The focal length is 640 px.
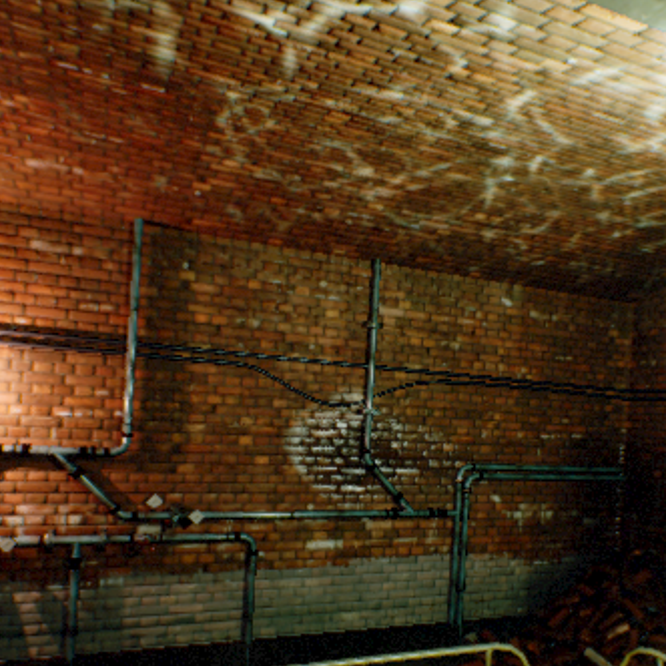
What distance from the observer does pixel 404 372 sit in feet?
21.9

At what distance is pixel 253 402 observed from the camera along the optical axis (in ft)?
20.1

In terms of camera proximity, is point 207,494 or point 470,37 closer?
point 470,37

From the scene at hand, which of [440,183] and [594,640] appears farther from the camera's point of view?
[594,640]

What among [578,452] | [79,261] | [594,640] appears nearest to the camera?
[79,261]

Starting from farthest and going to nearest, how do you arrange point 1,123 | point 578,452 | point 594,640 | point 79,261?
1. point 578,452
2. point 594,640
3. point 79,261
4. point 1,123

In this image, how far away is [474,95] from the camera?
3796 millimetres

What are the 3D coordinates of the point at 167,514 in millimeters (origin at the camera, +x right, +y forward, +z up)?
(-1456, 5663, -1636)

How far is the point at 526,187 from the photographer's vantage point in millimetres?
5187

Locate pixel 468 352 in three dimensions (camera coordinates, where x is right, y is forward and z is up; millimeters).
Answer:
(1494, 6944, -236)

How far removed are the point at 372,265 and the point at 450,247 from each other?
815mm

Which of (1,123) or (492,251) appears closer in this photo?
(1,123)

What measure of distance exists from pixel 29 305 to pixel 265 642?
3.64 meters

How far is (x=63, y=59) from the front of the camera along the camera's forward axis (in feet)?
12.9

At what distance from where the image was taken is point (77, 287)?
18.8 ft

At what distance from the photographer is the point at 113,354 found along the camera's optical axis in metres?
5.72

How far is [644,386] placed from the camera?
735 centimetres

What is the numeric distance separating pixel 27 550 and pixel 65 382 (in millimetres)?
1436

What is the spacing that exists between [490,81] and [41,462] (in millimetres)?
4496

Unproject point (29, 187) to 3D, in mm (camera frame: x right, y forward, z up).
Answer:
(-2348, 5432, 1087)

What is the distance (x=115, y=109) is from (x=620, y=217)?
412cm

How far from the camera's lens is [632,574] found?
22.3ft

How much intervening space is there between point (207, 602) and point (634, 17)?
5457mm
